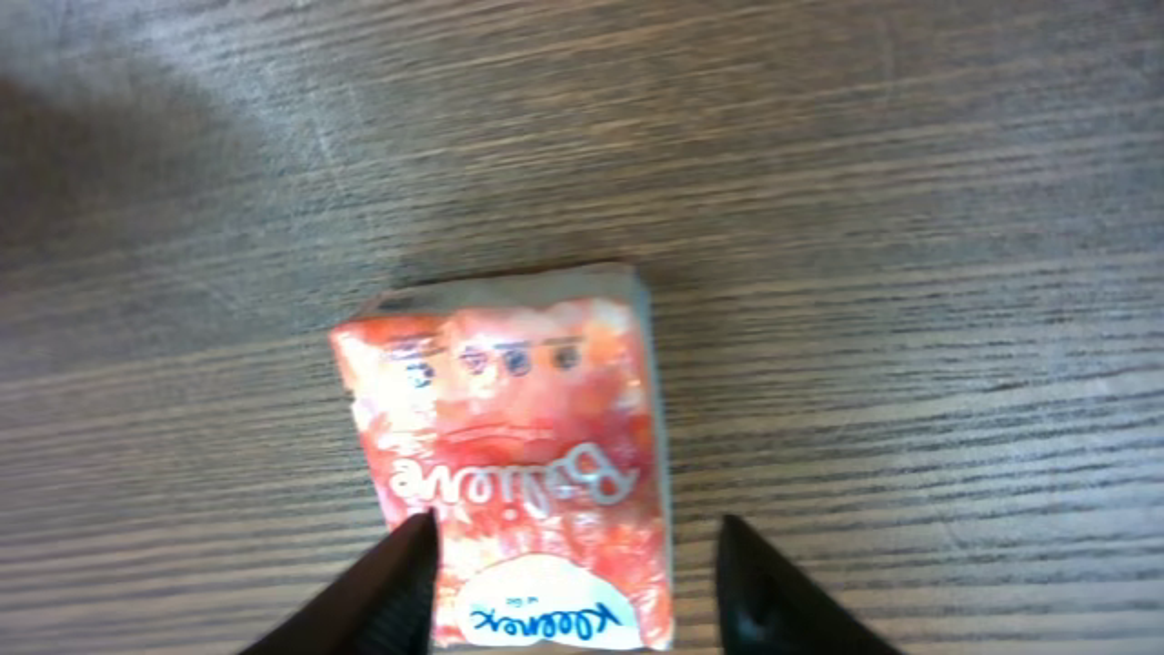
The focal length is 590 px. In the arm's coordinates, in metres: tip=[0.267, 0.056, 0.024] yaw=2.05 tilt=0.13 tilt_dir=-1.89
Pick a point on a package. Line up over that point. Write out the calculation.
Package: at (499, 364)
Where the gripper would land: (577, 520)
Gap right in the image: about -0.012 m
Gap up in the image: about 0.027 m
Image right, in the arm's axes = (cos(yaw), sin(yaw)) = (cos(2.05), sin(2.05)) = (-0.461, 0.887)
Image up, in the arm's axes = (-sin(yaw), cos(yaw)) = (-0.887, -0.461)
Move = gap right * image right + gap up * image up = -0.012 * (-0.461, 0.887) + 0.027 * (-0.887, -0.461) = (-0.018, -0.023) m
Goal = tip + move = (0.267, 0.056) + (-0.018, -0.023) = (0.249, 0.033) m
Distance to move = sqrt((-0.018)^2 + (-0.023)^2) = 0.029 m
Lined up before moving (within 0.02 m)? 0.029 >= 0.02, so no
